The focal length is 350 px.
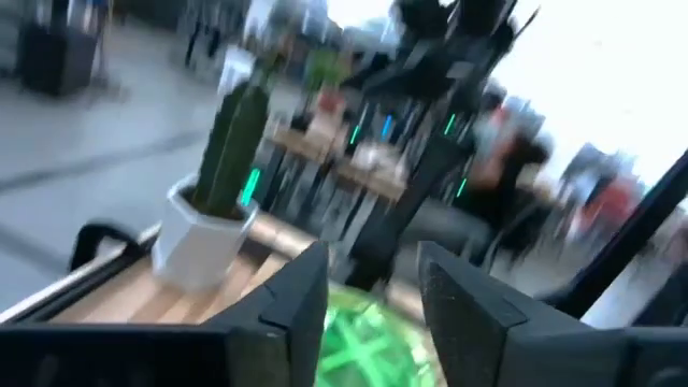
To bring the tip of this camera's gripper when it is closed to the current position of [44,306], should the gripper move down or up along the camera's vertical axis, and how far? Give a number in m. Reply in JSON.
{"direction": "down", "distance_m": 0.117}

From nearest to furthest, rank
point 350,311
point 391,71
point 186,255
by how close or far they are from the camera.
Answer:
point 391,71 < point 350,311 < point 186,255

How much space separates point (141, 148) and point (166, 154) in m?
0.190

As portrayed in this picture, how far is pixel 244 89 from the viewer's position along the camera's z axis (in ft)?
1.559

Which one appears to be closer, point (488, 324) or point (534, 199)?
point (488, 324)

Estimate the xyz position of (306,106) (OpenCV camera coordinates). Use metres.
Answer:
(-0.230, -0.523, 2.038)

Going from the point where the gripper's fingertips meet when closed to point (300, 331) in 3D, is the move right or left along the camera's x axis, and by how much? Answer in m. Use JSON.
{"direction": "left", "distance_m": 0.019}

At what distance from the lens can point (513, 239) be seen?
8.104 feet

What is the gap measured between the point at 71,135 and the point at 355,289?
2853mm

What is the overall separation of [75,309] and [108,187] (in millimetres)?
2160

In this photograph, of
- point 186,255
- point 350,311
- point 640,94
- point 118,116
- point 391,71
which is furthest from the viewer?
point 640,94

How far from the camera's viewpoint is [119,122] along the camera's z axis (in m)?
3.114

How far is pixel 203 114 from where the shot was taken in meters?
4.162

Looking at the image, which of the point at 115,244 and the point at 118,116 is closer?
the point at 115,244

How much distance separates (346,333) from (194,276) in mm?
306

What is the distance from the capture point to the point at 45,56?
2.819 meters

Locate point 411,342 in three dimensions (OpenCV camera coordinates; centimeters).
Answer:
(7.4, 16.7, 39.6)

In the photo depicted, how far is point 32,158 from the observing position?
214.9cm

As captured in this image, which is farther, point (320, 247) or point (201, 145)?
point (201, 145)

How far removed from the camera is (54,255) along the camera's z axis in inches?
63.27

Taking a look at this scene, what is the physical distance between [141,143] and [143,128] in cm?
35.1

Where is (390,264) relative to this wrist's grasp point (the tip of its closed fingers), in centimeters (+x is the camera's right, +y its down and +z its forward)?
(7.4, 11.1, 55.1)

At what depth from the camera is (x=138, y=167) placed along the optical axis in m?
2.599

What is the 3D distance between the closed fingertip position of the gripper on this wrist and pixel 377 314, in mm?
327

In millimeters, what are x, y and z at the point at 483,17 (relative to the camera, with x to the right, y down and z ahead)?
(152, -198, 383)

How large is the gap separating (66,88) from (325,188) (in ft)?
8.071

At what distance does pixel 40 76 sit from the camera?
2865 mm
